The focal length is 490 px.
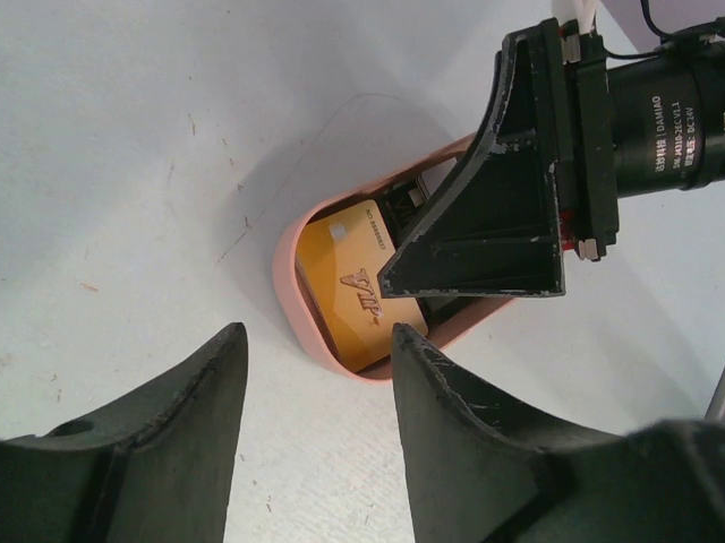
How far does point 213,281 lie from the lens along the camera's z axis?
0.256 metres

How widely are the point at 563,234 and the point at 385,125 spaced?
0.153m

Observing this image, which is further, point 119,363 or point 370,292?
point 370,292

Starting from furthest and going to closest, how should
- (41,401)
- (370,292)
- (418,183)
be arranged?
(418,183) → (370,292) → (41,401)

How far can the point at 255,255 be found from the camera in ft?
0.882

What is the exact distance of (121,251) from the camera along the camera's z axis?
0.775ft

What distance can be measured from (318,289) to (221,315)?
0.178ft

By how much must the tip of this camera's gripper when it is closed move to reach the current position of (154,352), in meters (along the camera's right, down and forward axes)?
(-0.092, 0.023, 0.090)

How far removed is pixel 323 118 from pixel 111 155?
124mm

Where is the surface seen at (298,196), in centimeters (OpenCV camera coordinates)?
(-3.8, -4.4, 28.4)

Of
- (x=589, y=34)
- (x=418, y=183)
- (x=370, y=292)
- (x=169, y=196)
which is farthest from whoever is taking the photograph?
(x=418, y=183)

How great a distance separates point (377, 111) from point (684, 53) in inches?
6.52

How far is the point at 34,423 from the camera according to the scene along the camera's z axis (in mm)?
212

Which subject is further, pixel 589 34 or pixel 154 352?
pixel 154 352

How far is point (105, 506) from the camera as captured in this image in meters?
0.052

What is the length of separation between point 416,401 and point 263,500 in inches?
7.53

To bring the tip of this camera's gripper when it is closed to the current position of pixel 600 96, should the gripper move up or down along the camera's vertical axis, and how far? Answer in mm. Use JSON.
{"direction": "up", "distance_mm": 82}

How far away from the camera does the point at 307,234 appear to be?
0.867 ft

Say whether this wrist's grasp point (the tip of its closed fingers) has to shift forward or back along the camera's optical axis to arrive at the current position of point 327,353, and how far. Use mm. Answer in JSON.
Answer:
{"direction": "forward", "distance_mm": 102}

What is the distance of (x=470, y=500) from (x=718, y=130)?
190 millimetres

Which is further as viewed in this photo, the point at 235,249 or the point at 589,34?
the point at 235,249

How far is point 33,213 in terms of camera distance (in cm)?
21.9

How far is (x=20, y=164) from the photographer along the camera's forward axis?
219 millimetres

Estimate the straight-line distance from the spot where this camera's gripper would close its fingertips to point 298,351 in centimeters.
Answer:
13.1

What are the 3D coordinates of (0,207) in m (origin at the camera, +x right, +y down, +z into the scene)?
(-0.170, -0.030, 0.213)

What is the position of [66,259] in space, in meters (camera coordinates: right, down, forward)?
(-0.144, -0.006, 0.224)

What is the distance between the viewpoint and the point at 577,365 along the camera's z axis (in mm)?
375
